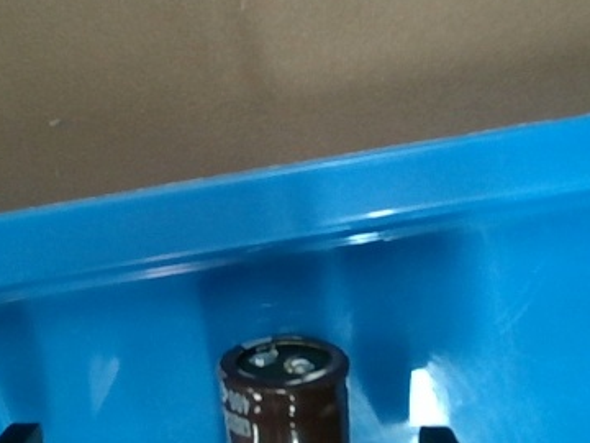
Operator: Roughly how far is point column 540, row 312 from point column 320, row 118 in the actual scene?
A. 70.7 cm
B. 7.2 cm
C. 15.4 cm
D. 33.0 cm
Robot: B.
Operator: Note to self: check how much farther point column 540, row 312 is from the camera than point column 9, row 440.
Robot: 2.3 cm
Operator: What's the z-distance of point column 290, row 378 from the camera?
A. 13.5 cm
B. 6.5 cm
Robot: A.
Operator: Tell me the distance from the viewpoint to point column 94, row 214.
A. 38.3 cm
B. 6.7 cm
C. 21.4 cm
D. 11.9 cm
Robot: D.
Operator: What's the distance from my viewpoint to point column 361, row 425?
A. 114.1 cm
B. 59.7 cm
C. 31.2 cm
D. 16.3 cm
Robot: D.
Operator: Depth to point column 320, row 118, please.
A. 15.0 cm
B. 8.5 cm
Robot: A.
